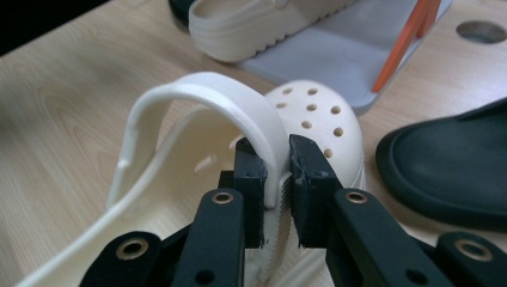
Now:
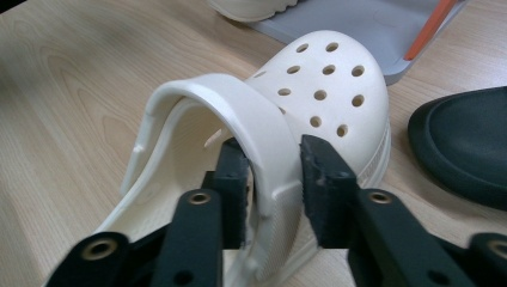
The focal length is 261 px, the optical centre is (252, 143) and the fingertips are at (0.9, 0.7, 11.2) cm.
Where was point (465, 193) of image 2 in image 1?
[428, 213]
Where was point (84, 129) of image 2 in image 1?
[80, 166]
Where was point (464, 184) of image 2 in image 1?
[426, 205]
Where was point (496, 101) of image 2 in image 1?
[449, 128]
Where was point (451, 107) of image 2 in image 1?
[412, 134]
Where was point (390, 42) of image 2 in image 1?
[358, 77]
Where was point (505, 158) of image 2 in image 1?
[457, 179]
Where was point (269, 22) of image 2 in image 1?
[251, 60]
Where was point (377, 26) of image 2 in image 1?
[346, 63]
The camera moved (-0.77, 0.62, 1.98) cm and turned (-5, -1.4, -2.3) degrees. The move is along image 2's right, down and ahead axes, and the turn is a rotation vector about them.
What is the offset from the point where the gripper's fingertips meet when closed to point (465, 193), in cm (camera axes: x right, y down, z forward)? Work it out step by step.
Match in image 1: (428, 213)
Lens distortion: small
Without the rotation = (428, 213) rotated by (5, 1.4, 2.3) degrees = (431, 197)
Shift in x = 431 - 465 = -34 px
Pixels from centre = 431 - 252 = 179 px
Depth = (focal length · move right - pixels from centre · move ahead) / shift = (261 · (-0.77) - 179 · 1.98) / (-34) = (-200.97 - 354.42) / (-34) = -555.39 / (-34) = 16.3 cm
Right of the camera ≈ 13.5 cm
Down from the camera ≈ 3.2 cm
Offset = (right, down, depth) - fingertips = (13.5, 3.2, 16.3) - (0.9, 0.7, 11.2) = (12.6, 2.5, 5.1) cm
If I closed now, would that point be between the fingertips? no
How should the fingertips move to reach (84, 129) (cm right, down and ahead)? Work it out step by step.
Match in image 1: (80, 166)
Lens distortion: small
Without the rotation = (80, 166) rotated by (5, 1.4, 2.3) degrees = (89, 136)
Shift in y = 136 - 129 = 7 px, too small to triangulate
Estimated depth ≈ 24.5 cm
Right of the camera ≈ -16.0 cm
Down from the camera ≈ -1.3 cm
Offset = (right, down, depth) - fingertips = (-16.0, -1.3, 24.5) - (0.9, 0.7, 11.2) = (-16.9, -2.0, 13.3) cm
If I closed now, would that point be between the fingertips? no
